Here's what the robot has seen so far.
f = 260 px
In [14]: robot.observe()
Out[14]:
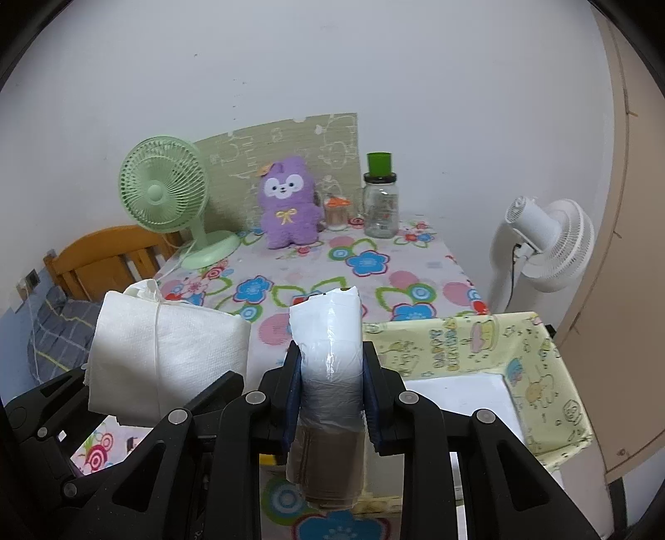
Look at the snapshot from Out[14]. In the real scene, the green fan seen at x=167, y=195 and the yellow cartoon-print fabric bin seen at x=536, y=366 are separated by 62 cm, point to point.
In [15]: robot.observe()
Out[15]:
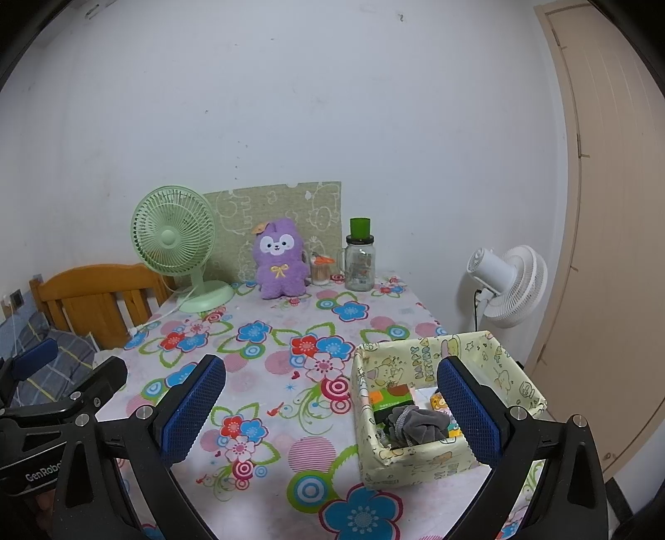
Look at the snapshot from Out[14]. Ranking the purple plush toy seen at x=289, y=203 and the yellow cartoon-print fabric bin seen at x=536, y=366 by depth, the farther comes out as the purple plush toy.
